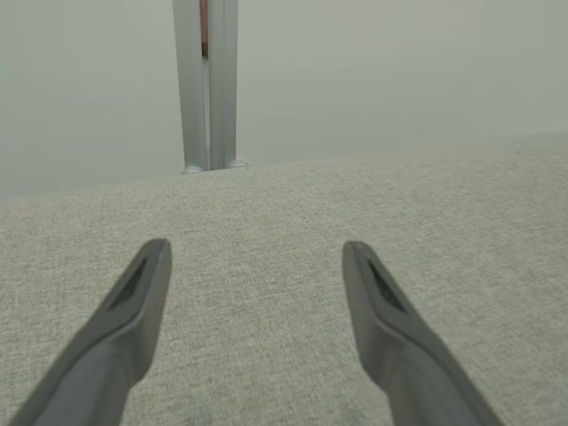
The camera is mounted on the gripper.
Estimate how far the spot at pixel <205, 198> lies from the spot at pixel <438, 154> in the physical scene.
around 19.2 centimetres
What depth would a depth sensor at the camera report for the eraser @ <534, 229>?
no eraser in this image
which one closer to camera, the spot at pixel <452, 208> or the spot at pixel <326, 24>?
the spot at pixel <452, 208>
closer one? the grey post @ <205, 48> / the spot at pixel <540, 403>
the spot at pixel <540, 403>
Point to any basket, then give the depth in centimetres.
not found
